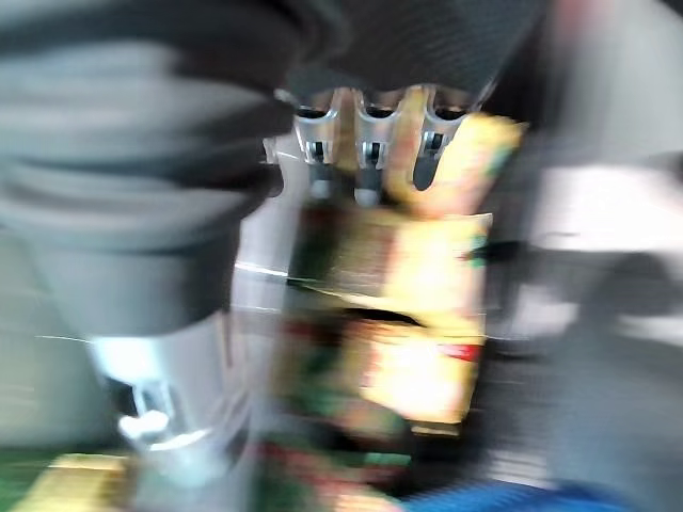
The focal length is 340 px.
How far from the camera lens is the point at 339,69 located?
7.0 cm

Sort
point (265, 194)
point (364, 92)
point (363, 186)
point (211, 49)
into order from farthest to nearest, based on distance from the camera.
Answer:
1. point (363, 186)
2. point (364, 92)
3. point (265, 194)
4. point (211, 49)

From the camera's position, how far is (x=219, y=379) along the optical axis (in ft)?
0.275

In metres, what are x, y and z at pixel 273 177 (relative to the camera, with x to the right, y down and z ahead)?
(-0.010, -0.019, 0.066)

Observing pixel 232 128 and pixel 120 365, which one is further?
pixel 120 365

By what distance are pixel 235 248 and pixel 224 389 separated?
4.0 centimetres

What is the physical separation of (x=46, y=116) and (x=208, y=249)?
0.029 m

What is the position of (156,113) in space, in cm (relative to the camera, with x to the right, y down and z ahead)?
(-2.3, -2.1, 4.5)

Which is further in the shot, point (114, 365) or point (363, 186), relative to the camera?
point (363, 186)

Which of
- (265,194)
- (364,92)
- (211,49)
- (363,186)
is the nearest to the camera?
(211,49)

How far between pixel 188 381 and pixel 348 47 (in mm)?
78

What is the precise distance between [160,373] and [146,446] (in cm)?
2.9

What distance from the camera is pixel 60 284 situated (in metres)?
0.061

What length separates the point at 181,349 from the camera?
7.3cm

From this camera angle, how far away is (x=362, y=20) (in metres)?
0.057

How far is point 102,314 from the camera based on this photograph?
0.064 meters

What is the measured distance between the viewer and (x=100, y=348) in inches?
2.77

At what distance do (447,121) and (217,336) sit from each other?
104 mm

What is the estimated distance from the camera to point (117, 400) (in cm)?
8.0

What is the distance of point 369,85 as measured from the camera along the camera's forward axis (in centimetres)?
7.7

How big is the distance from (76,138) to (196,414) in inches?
2.61

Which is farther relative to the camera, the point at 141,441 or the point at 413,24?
the point at 141,441

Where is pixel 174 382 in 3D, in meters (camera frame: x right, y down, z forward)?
(-0.034, 0.025, 0.077)
